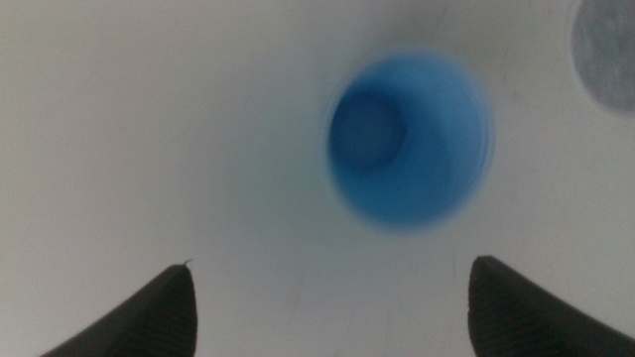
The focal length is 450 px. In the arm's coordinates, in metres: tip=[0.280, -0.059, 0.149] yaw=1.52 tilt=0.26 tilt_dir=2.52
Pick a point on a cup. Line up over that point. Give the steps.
Cup: pixel (407, 140)
Where the gripper would land: (295, 196)
Error right in the image ≈ 0.062 m
Error up in the image ≈ 0.028 m
Image right, in the arm's axes = (cos(yaw), sin(yaw)) = (cos(1.52), sin(1.52)) = (0.051, 0.999)
Image up, in the arm's axes = (-sin(yaw), cos(yaw)) = (-0.999, 0.051)
Move = error right × image right + error up × image up = 0.062 × (0.051, 0.999) + 0.028 × (-0.999, 0.051) = (-0.025, 0.063) m
New position = tip + move = (0.280, -0.059) + (-0.025, 0.063) = (0.255, 0.004) m
Distance to move = √((-0.025)² + 0.063²) = 0.068 m
Lined up before the move (within 0.02 m)? 0.068 ≥ 0.02, so no
